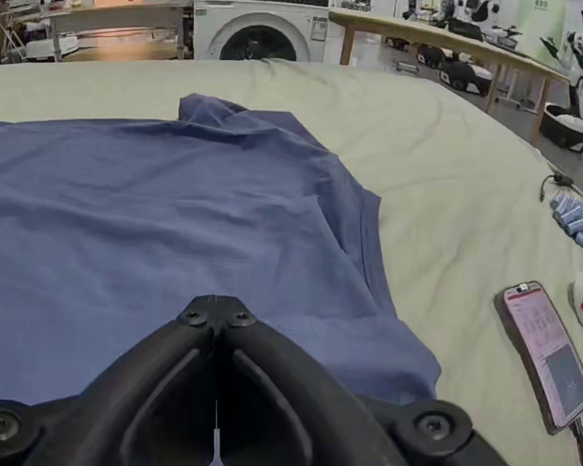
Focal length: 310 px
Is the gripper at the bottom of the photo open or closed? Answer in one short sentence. The gripper is closed, with its fingertips together.
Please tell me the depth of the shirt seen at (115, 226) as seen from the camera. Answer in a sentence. That's 25.8 cm.
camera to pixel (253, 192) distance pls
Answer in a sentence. It's about 33.1 cm away.
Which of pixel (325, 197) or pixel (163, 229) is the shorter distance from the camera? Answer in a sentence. Pixel (163, 229) is closer to the camera.
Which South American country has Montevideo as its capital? Uruguay
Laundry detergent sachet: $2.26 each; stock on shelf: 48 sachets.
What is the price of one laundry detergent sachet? $2.26
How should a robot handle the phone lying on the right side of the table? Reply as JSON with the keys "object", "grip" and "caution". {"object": "phone", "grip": "gentle hold on the side edges", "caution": "avoid pressing on the screen or dropping it"}
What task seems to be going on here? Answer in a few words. Folding or straightening blue fabric
